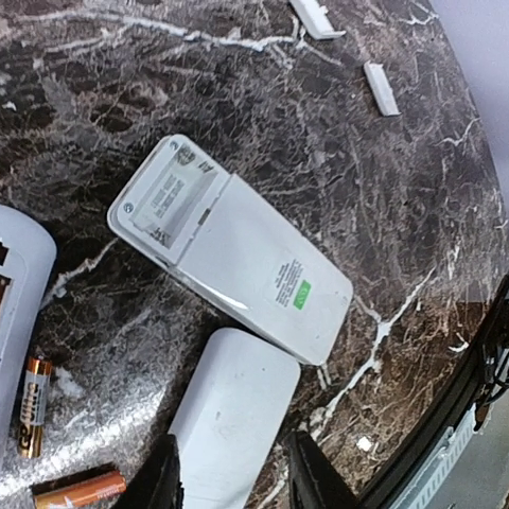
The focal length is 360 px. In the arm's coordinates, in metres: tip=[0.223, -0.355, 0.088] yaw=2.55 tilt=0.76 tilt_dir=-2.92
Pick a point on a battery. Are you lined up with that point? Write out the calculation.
Battery: pixel (37, 379)
Going straight down, the gripper lands at: (145, 391)
Error right in the image ≈ -0.048 m
Error up in the image ≈ 0.010 m
Image right, in the arm's axes = (cos(yaw), sin(yaw)) = (cos(2.55), sin(2.55)) = (-0.830, 0.558)
Image up, in the arm's axes = (-sin(yaw), cos(yaw)) = (-0.558, -0.830)
Move = error right × image right + error up × image up = -0.048 × (-0.830, 0.558) + 0.010 × (-0.558, -0.830) = (0.034, -0.035) m
Target = tip + move = (0.223, -0.355) + (0.034, -0.035) = (0.257, -0.390) m
Length of the move = √(0.034² + (-0.035)²) = 0.049 m
Lined up (within 0.02 m)? 0.049 ≥ 0.02, so no
